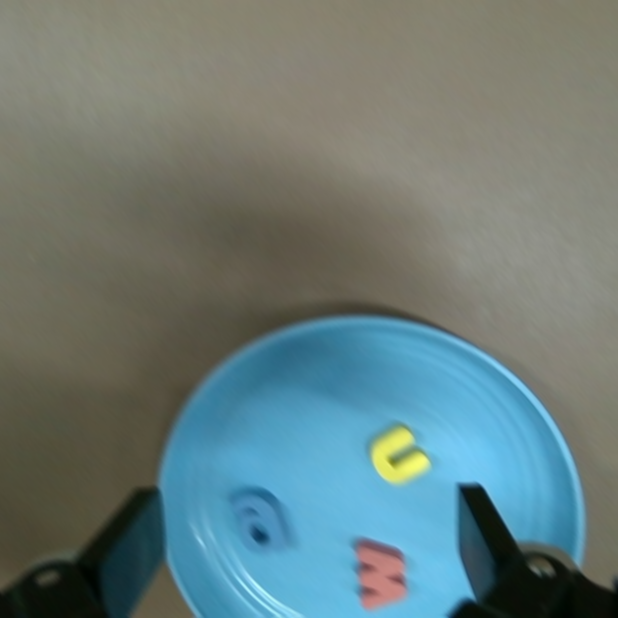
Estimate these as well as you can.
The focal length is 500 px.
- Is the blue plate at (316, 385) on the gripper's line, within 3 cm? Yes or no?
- Yes.
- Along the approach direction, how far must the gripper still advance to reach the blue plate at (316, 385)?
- 7.8 cm.
